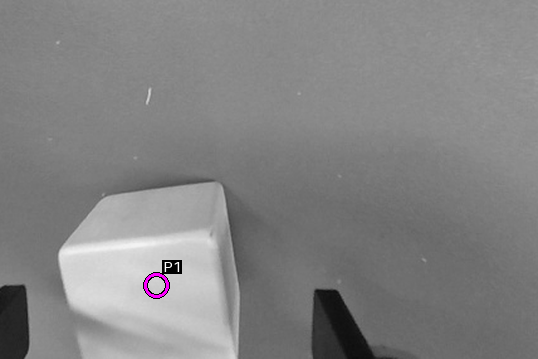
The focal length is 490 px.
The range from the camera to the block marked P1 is 5.7 inches.
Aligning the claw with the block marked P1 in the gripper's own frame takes 0.2 inches left and 0.6 inches up.
